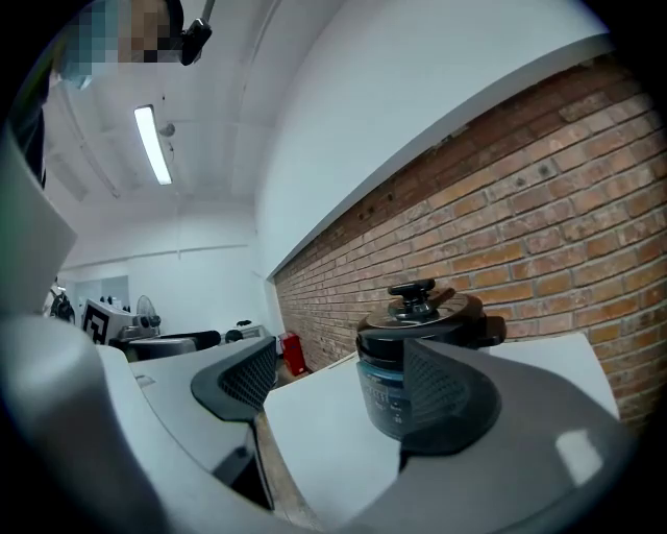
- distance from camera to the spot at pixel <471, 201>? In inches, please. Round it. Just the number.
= 15
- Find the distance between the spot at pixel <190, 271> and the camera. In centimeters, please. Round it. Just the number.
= 208
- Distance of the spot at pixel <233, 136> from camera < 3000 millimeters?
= Yes.
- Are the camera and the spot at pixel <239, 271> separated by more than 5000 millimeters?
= No.
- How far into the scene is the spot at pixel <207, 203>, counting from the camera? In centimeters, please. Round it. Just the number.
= 243
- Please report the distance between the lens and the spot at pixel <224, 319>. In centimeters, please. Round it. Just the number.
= 221
